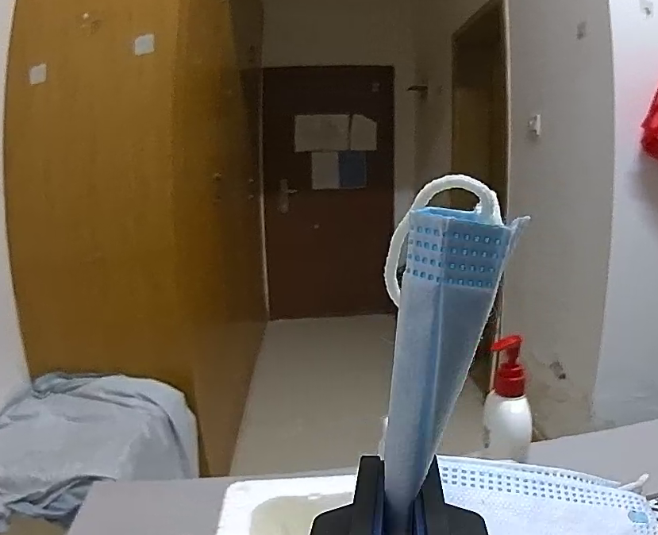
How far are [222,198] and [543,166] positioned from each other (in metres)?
1.364

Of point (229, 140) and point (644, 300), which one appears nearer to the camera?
point (644, 300)

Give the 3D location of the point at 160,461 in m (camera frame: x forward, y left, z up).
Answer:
(1.181, 0.464, -0.496)

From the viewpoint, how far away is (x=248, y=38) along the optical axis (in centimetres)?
284.8

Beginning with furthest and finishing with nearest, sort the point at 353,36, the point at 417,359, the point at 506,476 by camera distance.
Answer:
the point at 353,36 > the point at 506,476 > the point at 417,359

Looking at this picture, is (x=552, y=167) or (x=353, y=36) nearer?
(x=552, y=167)

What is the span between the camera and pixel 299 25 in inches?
144.24

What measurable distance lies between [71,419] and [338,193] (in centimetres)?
299.2

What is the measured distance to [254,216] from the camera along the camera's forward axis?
341.5 centimetres

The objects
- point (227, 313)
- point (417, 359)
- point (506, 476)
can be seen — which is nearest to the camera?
point (417, 359)

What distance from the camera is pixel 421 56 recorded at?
3.503m

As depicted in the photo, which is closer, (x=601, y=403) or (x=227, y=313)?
(x=601, y=403)

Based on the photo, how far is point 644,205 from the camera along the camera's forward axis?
50.74 inches

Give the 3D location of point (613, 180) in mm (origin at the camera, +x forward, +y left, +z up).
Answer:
(1280, -836, 291)

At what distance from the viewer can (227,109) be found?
7.301ft

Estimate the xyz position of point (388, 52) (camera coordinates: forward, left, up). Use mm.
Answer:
(3722, -430, 1772)

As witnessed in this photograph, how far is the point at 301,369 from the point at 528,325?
1.495m

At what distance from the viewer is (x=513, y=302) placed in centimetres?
206.2

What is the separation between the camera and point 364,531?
0.268 ft

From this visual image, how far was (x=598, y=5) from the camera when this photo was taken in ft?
4.083

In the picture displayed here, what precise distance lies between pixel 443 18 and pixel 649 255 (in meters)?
2.297

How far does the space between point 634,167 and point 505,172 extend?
2.882 ft

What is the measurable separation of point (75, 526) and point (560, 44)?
190.8cm
